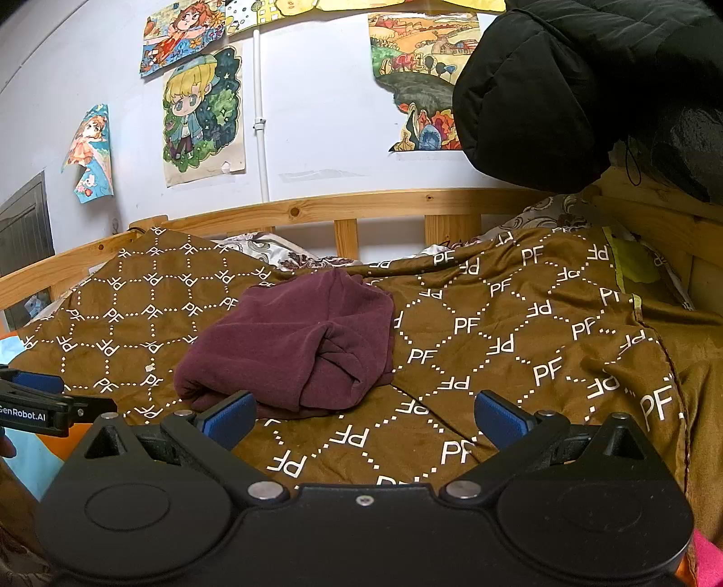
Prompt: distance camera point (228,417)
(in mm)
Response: about 106 mm

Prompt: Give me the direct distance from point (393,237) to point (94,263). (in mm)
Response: about 696 mm

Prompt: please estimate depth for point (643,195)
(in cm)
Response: about 40.7 cm

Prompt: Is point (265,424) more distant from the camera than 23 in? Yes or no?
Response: no

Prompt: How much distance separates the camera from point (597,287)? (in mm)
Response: about 333 mm

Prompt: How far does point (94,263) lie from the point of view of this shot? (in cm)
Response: about 58.2 cm

